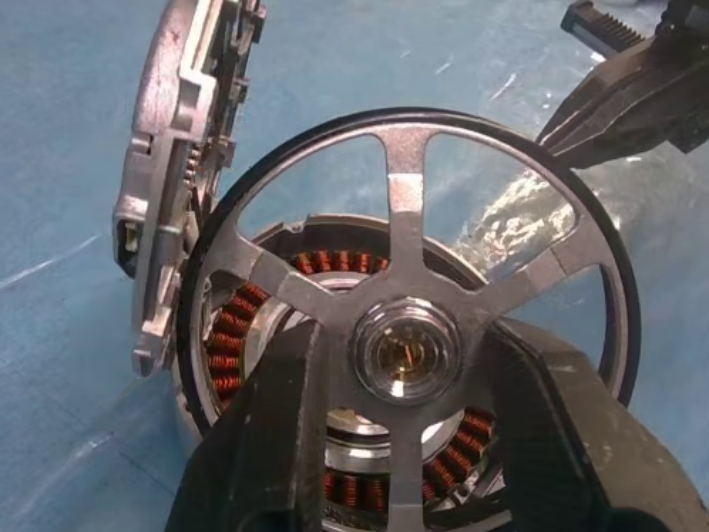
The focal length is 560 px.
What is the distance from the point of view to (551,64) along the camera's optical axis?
37.4 cm

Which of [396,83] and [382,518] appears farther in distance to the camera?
[396,83]

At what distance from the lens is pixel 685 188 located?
315 mm

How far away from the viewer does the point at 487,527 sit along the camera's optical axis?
3.91 inches

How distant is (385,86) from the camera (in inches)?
11.84

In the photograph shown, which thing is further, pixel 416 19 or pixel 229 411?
pixel 416 19

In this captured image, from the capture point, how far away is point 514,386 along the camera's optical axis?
0.258ft

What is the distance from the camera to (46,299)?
0.543 feet

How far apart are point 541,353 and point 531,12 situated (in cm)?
41.7

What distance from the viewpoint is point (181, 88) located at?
86 millimetres

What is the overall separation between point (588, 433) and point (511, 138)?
0.159 ft

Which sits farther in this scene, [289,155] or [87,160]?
[87,160]

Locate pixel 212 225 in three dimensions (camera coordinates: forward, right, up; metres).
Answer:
(0.093, -0.023, 0.007)

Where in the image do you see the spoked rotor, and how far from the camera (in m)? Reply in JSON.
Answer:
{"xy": [409, 332], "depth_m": 0.094}

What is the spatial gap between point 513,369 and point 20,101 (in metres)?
0.23

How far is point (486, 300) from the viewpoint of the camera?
9.4 cm

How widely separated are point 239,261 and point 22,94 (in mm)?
188

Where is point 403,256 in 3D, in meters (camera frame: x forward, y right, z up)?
(0.093, 0.008, 0.001)
